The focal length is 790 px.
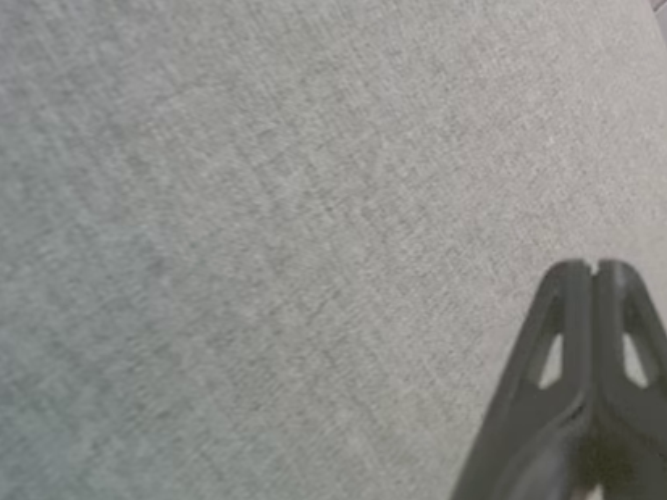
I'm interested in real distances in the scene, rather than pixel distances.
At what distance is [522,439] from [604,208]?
188mm

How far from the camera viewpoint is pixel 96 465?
12.8 cm

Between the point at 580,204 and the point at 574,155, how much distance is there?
16mm

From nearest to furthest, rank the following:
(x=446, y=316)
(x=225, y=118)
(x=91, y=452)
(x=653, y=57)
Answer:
(x=91, y=452)
(x=225, y=118)
(x=446, y=316)
(x=653, y=57)

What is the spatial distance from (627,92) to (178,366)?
217mm

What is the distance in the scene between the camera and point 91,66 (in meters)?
0.136

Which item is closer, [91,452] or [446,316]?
[91,452]

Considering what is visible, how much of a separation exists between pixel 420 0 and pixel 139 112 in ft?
0.278

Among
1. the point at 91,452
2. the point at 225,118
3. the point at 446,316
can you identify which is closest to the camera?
the point at 91,452

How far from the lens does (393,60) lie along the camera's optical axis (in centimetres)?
18.4

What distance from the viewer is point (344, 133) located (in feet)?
0.557

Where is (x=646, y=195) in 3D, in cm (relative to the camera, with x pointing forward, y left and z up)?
(27.6, -11.3, 2.0)

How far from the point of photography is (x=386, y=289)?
0.169 meters

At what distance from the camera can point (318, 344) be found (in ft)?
0.510

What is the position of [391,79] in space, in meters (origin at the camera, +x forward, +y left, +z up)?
(0.183, -0.013, 0.039)

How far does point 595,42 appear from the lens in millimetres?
273

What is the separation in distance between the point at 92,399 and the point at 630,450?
0.275 ft

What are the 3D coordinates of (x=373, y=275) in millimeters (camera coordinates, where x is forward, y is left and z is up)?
(167, -8, -5)

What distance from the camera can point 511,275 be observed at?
199 mm

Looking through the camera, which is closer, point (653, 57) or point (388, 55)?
point (388, 55)

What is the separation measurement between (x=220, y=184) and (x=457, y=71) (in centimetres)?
8.0

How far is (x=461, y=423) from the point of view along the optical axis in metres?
0.176

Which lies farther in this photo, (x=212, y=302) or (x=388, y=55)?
(x=388, y=55)
